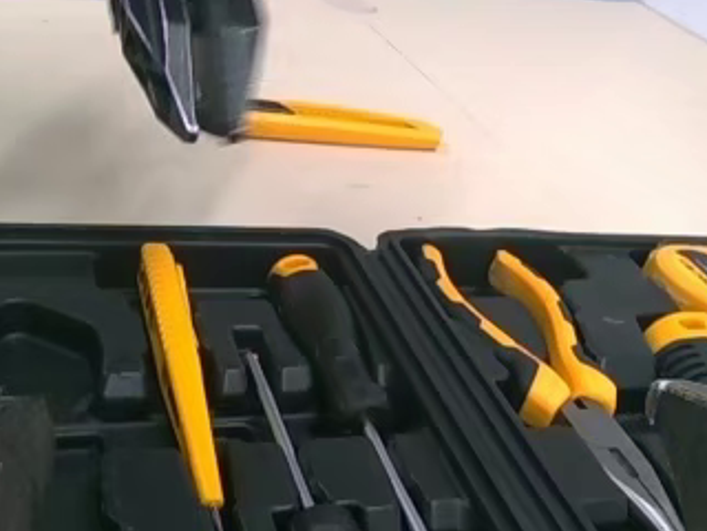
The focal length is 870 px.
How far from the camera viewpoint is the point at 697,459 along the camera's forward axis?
0.091 meters

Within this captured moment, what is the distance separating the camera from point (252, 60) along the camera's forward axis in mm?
292

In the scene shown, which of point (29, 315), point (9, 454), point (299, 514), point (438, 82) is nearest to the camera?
point (9, 454)

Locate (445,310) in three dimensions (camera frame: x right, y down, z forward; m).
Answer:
(0.031, 0.016, 0.300)

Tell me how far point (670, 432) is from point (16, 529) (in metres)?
0.070

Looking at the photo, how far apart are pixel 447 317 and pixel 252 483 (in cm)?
10.1

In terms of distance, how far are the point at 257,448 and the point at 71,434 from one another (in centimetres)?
5.3

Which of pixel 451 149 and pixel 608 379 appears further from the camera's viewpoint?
pixel 451 149

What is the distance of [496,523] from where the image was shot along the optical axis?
22.7 cm

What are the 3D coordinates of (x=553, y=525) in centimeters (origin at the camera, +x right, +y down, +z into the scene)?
(5.3, 6.9, 22.9)

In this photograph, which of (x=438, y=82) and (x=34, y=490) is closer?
(x=34, y=490)

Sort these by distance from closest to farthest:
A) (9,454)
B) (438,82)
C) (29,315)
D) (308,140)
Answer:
1. (9,454)
2. (29,315)
3. (308,140)
4. (438,82)

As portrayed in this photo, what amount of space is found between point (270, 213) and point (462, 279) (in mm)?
95

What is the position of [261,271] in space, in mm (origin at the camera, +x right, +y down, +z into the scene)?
(-34, 2, 319)

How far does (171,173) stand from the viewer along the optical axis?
0.402m

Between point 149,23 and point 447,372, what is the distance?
141 mm

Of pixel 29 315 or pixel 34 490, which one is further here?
pixel 29 315

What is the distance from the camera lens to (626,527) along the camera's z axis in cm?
24.5

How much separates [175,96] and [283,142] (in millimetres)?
197

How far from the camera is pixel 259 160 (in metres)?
0.437

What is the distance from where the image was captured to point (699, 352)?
313 mm

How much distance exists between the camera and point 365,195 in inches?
16.99

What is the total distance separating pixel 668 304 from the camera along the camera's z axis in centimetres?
34.6
